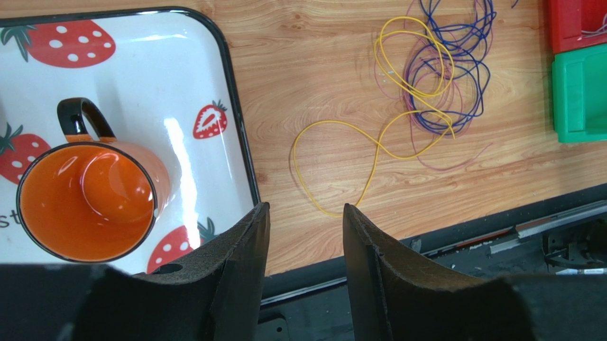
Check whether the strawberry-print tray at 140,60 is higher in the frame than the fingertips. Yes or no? yes
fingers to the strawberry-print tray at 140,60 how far 24.5 centimeters
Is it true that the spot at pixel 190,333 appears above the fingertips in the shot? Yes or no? no
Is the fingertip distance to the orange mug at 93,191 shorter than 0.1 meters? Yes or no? no
